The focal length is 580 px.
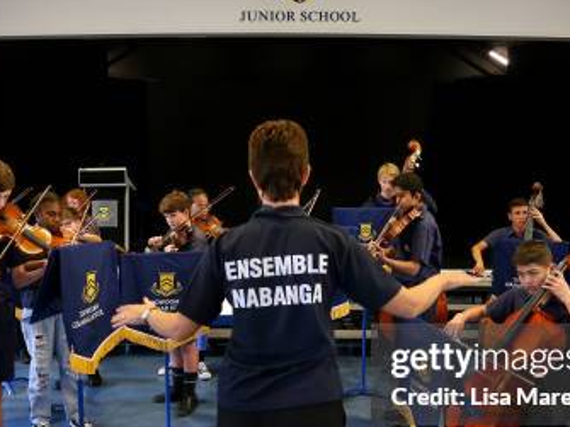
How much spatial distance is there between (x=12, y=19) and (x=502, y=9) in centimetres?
558

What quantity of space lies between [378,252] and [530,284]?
144 cm

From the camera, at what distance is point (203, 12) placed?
670cm

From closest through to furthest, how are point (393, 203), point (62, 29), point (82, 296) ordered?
1. point (82, 296)
2. point (393, 203)
3. point (62, 29)

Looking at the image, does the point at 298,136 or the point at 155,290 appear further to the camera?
the point at 155,290

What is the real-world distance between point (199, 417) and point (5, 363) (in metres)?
1.73

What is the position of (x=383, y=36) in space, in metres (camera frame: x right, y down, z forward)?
(1.14, -2.03, 6.86)

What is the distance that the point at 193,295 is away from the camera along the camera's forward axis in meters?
1.57

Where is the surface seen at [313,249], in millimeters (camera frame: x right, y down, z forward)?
(74, 95, 1478)

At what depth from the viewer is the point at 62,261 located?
7.94ft

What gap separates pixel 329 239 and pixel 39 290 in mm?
1531

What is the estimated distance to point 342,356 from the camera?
5.88m

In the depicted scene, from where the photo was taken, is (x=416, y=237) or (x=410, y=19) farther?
(x=410, y=19)

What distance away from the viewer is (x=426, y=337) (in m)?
2.53

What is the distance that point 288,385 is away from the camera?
1442 millimetres

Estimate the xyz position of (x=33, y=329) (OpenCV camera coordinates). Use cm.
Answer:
(-168, 78, 377)

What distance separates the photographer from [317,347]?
148 centimetres

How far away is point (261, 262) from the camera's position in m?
1.46

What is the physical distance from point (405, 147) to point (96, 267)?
539cm

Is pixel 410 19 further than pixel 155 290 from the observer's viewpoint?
Yes

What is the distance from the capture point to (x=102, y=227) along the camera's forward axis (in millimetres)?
6613

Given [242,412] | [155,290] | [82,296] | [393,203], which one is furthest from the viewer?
[393,203]

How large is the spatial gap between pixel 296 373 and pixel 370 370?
4062 mm
